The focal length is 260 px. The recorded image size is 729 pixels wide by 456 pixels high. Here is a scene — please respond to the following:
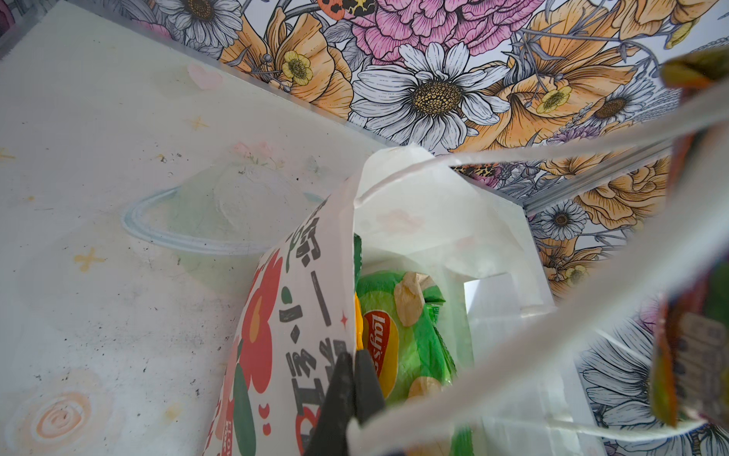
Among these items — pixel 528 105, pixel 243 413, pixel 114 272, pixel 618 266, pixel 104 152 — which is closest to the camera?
pixel 618 266

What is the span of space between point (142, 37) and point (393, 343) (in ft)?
1.795

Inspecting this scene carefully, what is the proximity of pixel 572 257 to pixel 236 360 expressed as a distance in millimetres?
940

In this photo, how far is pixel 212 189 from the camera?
1.165 feet

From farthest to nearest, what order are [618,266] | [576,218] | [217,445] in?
[576,218] → [217,445] → [618,266]

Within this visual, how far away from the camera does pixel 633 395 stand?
0.647 m

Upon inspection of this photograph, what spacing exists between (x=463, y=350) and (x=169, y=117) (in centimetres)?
46.5

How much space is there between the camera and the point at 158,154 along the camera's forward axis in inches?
13.11

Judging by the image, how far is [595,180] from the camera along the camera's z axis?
0.771 meters

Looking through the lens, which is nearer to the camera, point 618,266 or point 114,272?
point 618,266

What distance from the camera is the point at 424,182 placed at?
0.598ft

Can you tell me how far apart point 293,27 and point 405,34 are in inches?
7.48

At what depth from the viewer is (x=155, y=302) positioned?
27.9cm

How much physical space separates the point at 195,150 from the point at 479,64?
514 millimetres

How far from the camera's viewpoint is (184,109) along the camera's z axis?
0.376 metres

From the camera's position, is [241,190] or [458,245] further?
[241,190]

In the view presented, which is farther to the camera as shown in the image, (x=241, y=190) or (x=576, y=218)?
(x=576, y=218)

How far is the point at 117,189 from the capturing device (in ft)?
0.969

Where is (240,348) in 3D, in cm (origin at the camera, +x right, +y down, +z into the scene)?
(-8.9, 8.1, 18.5)

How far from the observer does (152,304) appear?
276mm

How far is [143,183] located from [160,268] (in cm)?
10.6

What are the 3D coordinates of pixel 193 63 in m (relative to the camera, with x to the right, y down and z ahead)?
(-0.284, -0.255, 0.411)

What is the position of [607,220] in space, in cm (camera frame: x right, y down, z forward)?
(67.3, -2.1, 74.4)
